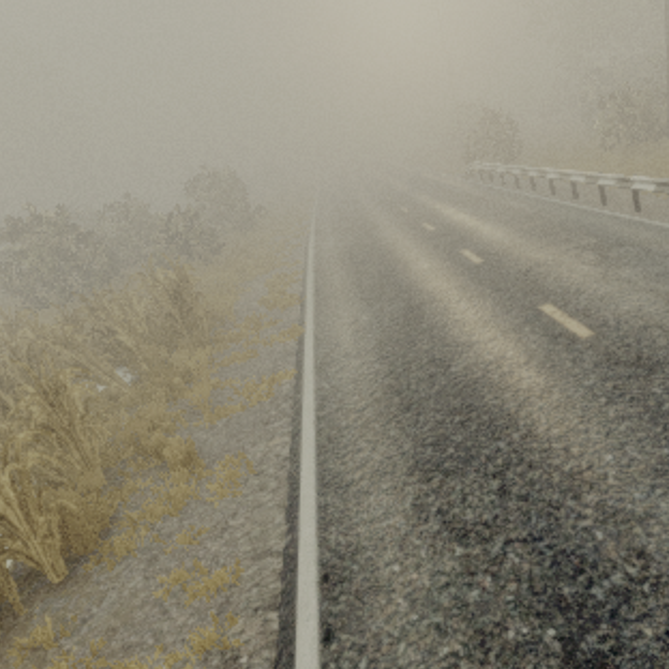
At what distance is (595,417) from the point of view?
614 centimetres

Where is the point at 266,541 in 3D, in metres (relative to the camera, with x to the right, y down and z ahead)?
(-0.58, 1.95, 6.50)

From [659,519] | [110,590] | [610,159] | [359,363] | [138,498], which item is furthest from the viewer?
[610,159]

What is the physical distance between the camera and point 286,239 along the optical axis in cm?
2891

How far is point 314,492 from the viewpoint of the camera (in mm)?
6836

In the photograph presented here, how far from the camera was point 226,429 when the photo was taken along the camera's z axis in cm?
983

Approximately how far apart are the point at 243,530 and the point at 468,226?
523 inches

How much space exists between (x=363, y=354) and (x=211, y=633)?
567cm

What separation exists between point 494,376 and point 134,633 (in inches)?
177

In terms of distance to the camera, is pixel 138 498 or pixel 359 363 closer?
pixel 138 498

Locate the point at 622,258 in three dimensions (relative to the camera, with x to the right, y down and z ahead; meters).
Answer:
(4.93, -1.29, 11.08)

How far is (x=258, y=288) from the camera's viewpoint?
20184mm

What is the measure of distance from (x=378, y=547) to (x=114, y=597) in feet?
8.62

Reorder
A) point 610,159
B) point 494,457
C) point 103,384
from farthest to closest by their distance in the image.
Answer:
point 610,159 > point 103,384 > point 494,457

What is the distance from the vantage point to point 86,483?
8346 millimetres

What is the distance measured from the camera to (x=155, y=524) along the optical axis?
7699mm

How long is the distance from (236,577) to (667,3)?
2445cm

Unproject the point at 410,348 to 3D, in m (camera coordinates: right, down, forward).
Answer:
(1.17, 0.22, 9.96)

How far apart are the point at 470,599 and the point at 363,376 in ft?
17.2

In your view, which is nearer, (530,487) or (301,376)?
(530,487)

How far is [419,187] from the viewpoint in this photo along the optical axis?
32847mm

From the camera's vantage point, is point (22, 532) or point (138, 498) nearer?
point (22, 532)

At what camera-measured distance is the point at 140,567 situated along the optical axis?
6901 millimetres
